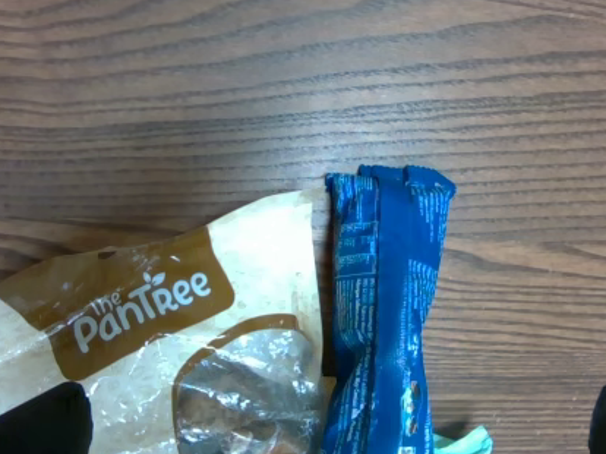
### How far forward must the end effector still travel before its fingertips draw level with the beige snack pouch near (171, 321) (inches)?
around 3.2 inches

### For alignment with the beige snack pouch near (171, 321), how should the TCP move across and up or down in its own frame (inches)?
2.5 inches to the left / 1.4 inches down

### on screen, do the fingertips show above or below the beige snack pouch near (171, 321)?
below

